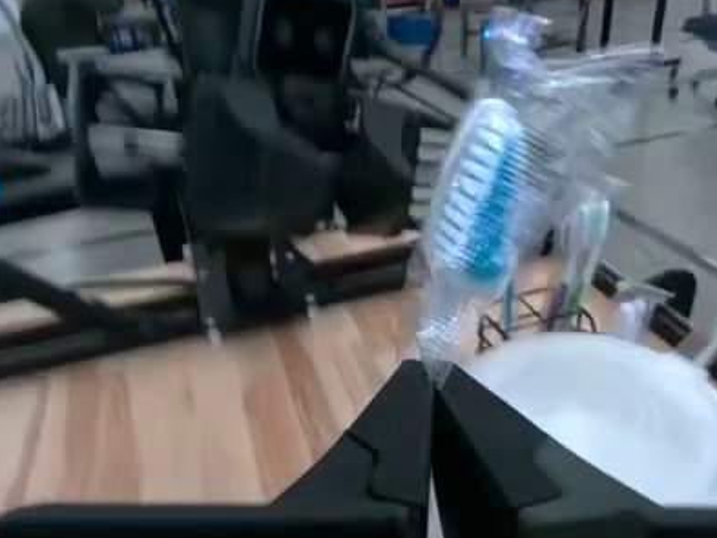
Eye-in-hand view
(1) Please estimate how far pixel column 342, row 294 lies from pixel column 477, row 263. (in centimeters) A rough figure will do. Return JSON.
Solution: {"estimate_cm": 58}
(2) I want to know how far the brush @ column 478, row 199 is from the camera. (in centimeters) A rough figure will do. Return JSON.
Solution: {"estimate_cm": 10}
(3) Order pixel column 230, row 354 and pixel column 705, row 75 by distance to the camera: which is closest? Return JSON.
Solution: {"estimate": "pixel column 230, row 354"}
